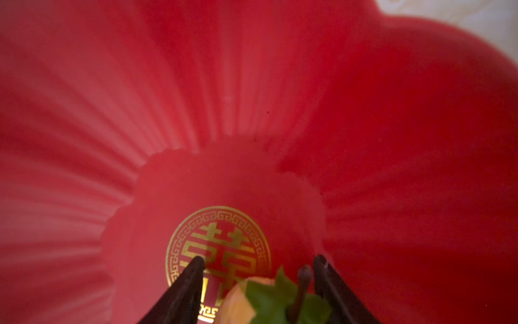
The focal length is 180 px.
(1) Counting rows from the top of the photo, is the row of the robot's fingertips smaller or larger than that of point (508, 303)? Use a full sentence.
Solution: The row number is smaller for the robot's fingertips.
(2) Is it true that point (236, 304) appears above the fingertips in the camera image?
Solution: No.
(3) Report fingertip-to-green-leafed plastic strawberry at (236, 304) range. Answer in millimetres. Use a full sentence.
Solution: The green-leafed plastic strawberry at (236, 304) lies roughly 25 millimeters from the fingertips.
